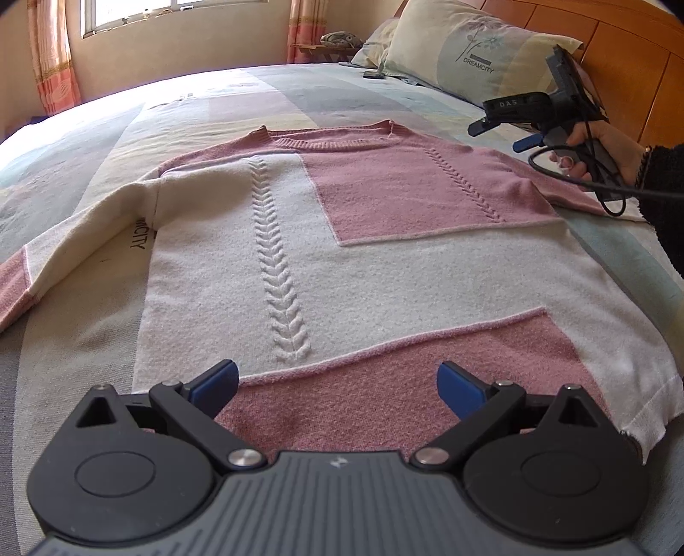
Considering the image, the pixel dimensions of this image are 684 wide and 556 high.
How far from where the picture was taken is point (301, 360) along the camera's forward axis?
177mm

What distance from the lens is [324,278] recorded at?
0.734 feet

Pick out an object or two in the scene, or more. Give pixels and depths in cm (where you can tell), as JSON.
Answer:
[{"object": "dark sleeve", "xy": [667, 197]}, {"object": "pillow", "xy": [478, 46], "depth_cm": 65.7}]

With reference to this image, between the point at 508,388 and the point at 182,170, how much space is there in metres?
0.367

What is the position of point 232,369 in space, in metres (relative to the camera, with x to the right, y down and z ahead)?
(-0.047, 0.035, 0.133)

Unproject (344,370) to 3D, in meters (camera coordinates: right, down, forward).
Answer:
(0.003, 0.045, 0.175)

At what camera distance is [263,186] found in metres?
0.310

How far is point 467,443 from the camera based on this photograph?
65 mm

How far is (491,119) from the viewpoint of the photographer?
30.2 centimetres

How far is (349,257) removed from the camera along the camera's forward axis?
0.792ft

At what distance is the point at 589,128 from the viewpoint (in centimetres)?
24.3

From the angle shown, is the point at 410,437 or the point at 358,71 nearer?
the point at 410,437

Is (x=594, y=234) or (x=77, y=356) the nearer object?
(x=77, y=356)

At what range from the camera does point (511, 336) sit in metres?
0.202

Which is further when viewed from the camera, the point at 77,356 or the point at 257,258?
the point at 257,258

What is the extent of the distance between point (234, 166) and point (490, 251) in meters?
0.265

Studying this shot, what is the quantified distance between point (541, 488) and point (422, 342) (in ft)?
0.479

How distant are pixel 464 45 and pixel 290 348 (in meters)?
0.999
